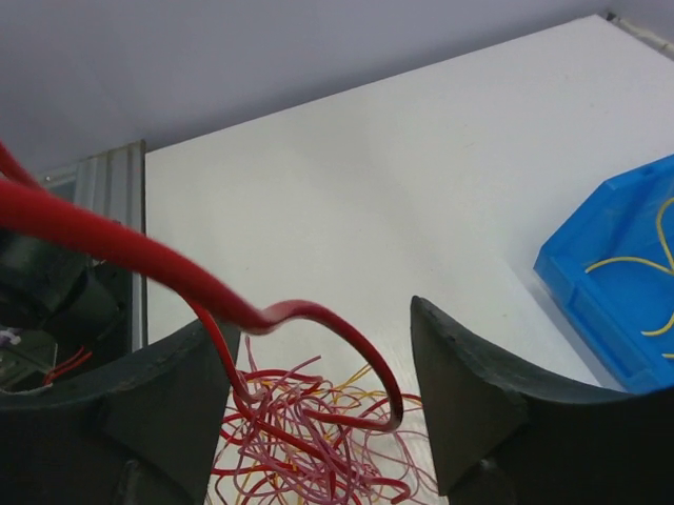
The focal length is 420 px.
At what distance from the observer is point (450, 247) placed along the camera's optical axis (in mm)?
411

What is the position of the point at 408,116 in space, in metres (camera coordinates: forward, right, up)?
(0.542, 0.090, 0.182)

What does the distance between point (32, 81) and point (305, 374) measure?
483 millimetres

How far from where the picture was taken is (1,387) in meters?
0.392

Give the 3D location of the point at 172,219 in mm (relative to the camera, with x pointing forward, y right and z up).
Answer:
(493, -199, 43)

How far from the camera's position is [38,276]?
306 mm

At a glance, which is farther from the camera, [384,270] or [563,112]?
[563,112]

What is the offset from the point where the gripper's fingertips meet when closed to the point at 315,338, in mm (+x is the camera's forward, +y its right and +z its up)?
(225, -16, -55)

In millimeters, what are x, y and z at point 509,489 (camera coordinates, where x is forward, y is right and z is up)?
(69, 29, -40)

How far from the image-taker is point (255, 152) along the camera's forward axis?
544 mm

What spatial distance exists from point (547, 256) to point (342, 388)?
0.196m

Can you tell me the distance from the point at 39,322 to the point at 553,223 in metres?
0.466

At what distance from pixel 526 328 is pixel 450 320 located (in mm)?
268

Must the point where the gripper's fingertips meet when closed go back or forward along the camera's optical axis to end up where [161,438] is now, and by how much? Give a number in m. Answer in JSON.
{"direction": "back", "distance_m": 0.065}

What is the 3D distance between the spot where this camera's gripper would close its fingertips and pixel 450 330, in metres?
0.053

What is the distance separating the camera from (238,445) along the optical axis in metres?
0.326

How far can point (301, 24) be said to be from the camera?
0.532 m

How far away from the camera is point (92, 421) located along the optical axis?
0.200ft

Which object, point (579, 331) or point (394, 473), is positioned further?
point (579, 331)

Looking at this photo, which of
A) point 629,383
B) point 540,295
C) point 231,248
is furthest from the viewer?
point 231,248

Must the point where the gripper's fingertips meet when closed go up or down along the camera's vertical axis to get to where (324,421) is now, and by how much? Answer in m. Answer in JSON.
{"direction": "down", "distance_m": 0.106}

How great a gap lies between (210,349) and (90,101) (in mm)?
554

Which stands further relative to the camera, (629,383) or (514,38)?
(514,38)

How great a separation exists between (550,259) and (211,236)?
0.342 m

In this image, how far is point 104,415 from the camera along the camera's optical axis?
64mm

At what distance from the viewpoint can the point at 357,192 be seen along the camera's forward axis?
0.474 metres

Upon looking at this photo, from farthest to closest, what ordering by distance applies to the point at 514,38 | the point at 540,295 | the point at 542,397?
1. the point at 514,38
2. the point at 540,295
3. the point at 542,397
